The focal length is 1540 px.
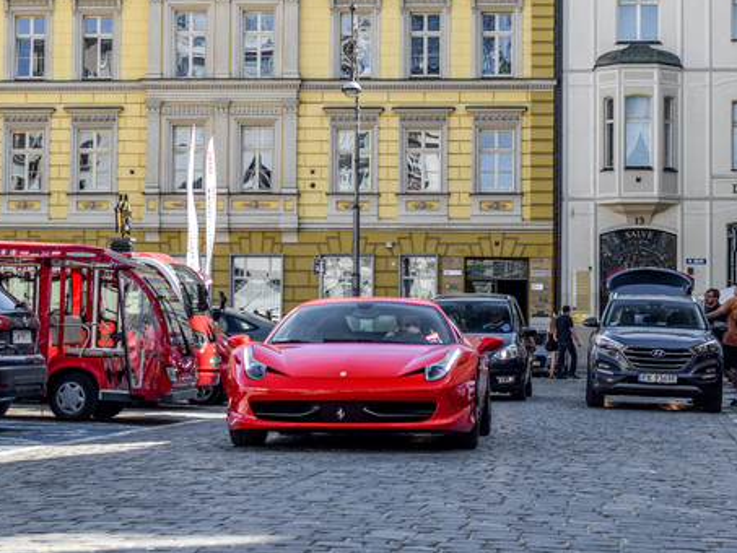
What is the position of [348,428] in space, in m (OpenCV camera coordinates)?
(-0.16, 1.28, 12.93)

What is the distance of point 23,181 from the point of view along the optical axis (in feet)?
151

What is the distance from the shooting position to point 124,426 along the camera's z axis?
1864cm

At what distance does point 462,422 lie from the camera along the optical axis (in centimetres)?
1319

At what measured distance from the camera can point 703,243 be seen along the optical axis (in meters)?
43.5

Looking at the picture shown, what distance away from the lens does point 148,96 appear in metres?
45.0

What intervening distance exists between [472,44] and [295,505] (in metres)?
36.2

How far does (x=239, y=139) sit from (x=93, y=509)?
36.2 meters

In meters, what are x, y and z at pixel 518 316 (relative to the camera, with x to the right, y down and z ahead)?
(2.68, 0.71, 27.55)

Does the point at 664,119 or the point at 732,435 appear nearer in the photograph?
the point at 732,435

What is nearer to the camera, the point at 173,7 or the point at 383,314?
the point at 383,314

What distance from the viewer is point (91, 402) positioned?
19.7 metres

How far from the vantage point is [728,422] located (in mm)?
20134

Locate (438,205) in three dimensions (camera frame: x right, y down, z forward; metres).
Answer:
(2.02, -2.04, 44.36)

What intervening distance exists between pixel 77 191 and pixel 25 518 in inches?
1481

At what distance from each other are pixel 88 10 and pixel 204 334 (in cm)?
2533

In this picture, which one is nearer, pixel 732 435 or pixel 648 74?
pixel 732 435

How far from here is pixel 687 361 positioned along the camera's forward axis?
72.1 feet

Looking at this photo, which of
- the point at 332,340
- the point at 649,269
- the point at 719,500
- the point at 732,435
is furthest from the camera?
the point at 649,269

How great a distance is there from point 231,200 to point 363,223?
3.90 meters

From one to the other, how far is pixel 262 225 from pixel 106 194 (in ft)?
15.6

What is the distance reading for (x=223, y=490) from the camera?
10.2m

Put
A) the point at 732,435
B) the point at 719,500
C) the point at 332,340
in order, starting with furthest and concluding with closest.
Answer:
the point at 732,435 → the point at 332,340 → the point at 719,500
